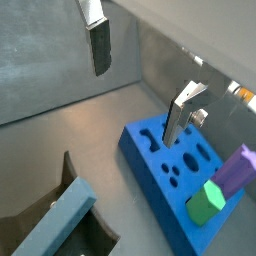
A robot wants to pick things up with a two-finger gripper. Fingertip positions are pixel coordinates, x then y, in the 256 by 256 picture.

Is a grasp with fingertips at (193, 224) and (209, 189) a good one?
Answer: Yes

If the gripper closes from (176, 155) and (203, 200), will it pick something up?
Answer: No

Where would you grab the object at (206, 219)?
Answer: [[191, 186], [215, 225]]

